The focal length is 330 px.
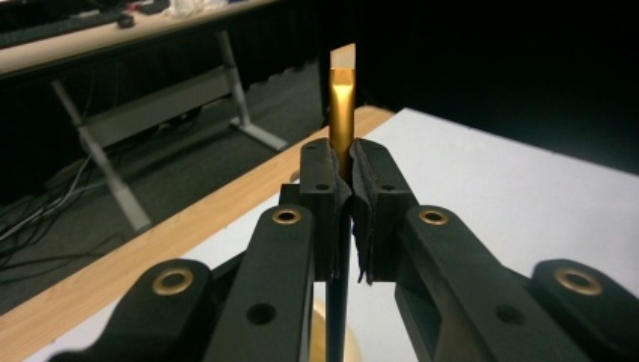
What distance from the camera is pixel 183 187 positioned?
1.618m

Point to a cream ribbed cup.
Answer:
(321, 326)

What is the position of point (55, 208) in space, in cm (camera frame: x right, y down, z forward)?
(-131.3, 13.7, 160.9)

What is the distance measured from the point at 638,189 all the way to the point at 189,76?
186.0 cm

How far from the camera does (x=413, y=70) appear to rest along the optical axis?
1086 millimetres

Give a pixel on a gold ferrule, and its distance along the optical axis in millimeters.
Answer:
(342,113), 103 millimeters

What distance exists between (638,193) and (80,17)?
5.453 ft

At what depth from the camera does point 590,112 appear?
69.5 centimetres

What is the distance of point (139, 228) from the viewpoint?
1410 mm

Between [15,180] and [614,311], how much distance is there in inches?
87.34

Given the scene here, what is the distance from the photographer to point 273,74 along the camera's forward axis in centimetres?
252.5

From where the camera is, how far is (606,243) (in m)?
0.348

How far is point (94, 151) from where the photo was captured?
4.738 feet

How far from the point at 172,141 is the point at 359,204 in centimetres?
213.0

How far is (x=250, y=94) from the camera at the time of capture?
2.419 m

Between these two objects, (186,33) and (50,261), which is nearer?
(186,33)

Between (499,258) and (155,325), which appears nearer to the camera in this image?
(155,325)

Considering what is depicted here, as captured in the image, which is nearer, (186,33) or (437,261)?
(437,261)

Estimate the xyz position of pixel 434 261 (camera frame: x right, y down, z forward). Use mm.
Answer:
(22, 16, 63)
